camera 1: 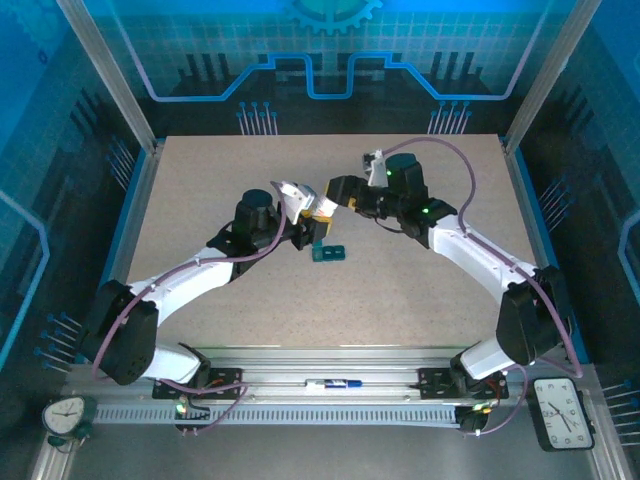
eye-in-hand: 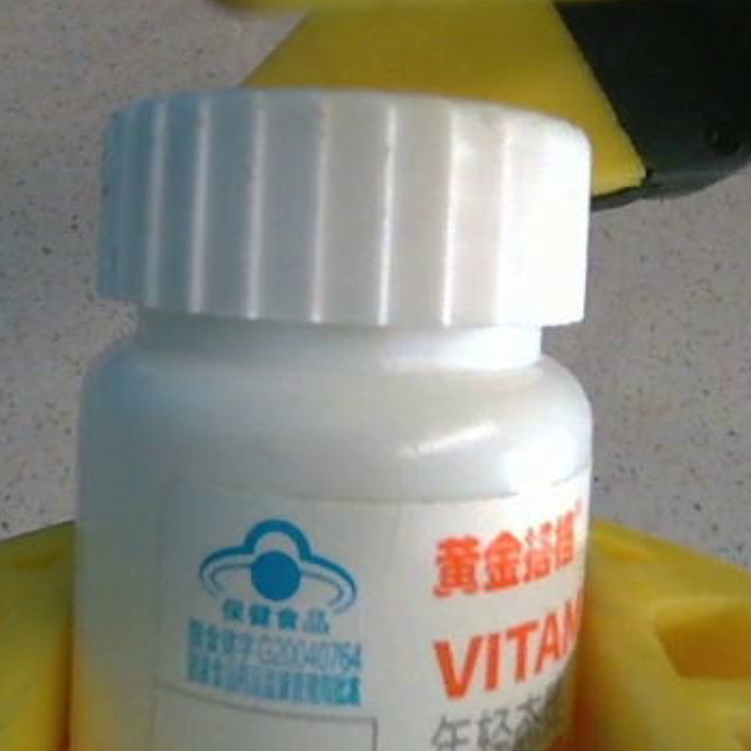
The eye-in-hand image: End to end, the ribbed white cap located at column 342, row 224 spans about thirty-seven millimetres.
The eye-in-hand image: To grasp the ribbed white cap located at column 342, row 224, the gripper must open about fifteen millimetres.
